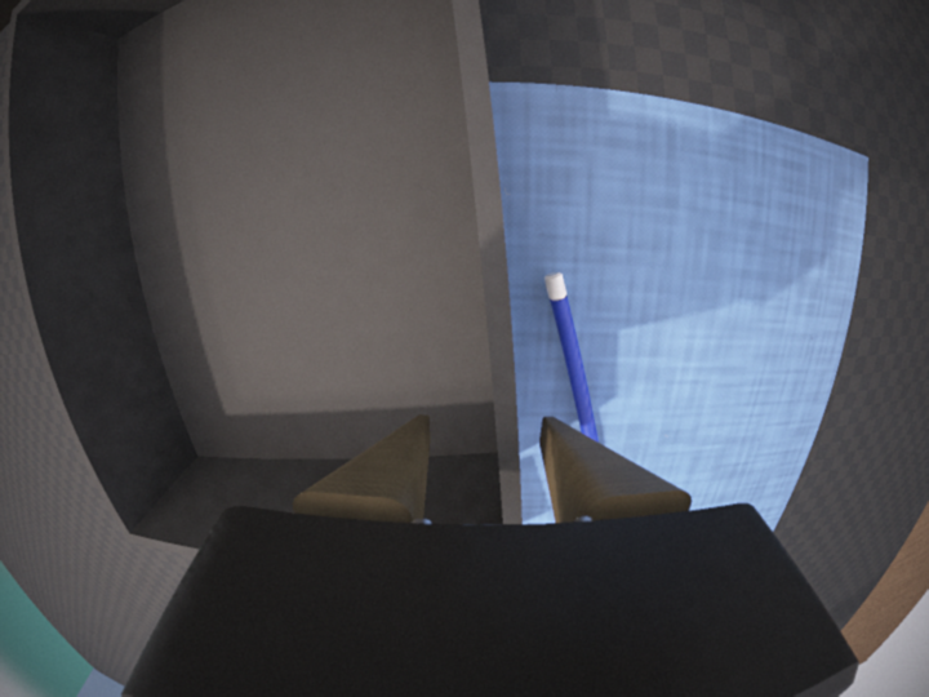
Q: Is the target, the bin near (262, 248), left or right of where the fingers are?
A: left
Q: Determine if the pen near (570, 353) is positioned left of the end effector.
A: no
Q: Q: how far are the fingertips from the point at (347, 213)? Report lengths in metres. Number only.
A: 0.106
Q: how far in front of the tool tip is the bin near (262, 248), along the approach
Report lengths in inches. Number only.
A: 2.2
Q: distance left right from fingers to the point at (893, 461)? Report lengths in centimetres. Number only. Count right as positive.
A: 35.5
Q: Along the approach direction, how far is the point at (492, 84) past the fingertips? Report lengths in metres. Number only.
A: 0.055
